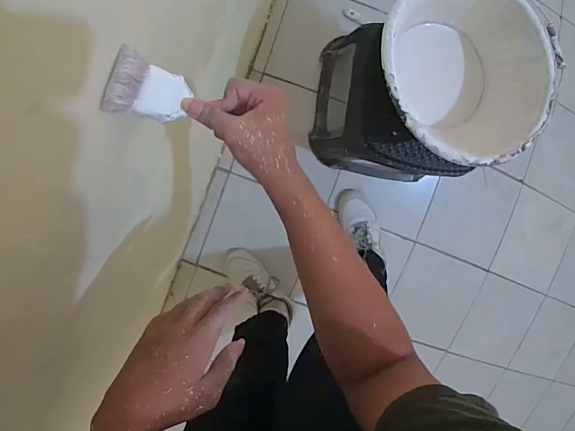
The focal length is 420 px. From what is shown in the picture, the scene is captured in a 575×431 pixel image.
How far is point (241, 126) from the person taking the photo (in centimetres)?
38.5

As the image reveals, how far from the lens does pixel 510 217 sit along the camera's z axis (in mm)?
1229

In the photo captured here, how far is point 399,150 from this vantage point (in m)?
0.76

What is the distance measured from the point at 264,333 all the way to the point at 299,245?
675mm

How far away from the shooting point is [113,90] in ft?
1.07

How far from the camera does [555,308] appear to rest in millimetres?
1282

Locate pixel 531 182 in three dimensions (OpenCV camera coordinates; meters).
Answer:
(0.819, -0.093, 1.207)

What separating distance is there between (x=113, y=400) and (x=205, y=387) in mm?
78

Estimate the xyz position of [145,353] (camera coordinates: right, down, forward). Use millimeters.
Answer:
(-119, 123, 336)

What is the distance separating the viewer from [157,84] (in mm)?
365

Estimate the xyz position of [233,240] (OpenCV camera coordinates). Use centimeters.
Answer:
(-15.8, 7.4, 122.4)

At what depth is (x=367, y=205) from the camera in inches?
46.92

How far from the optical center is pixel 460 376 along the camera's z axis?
1.32m

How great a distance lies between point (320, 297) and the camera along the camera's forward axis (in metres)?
0.42

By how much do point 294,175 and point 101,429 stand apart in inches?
11.52
